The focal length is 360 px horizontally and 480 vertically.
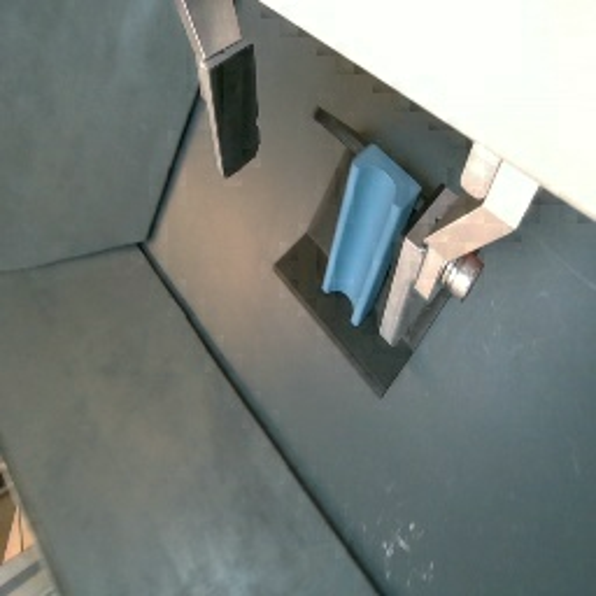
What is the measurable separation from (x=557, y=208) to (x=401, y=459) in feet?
0.597

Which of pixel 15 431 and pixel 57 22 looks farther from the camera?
pixel 15 431

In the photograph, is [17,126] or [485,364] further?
[17,126]

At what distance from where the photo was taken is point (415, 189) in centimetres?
21.5

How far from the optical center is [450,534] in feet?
0.952

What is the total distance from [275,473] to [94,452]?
0.182 metres

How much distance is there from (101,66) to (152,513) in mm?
330

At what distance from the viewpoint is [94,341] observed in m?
0.403

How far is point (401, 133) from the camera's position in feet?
0.929

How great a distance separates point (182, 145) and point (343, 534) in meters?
0.344

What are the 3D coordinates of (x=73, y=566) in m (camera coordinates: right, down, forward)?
(-0.197, 0.183, 0.326)

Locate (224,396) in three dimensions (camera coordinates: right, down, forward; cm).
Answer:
(-6.9, 7.8, 37.9)

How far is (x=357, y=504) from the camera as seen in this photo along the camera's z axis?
33.0cm

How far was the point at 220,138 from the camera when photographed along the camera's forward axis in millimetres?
153

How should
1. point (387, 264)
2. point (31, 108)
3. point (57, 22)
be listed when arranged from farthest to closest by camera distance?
point (31, 108), point (57, 22), point (387, 264)

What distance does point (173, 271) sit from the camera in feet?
1.395

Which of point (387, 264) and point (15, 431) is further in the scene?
point (15, 431)

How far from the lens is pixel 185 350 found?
39.7 centimetres

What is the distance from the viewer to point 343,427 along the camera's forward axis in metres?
0.331

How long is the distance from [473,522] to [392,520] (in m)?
0.066

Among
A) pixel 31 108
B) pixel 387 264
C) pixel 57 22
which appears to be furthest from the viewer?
pixel 31 108

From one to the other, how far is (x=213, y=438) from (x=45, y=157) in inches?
11.36

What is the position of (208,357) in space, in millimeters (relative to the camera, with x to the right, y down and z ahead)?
(-90, 49, 395)
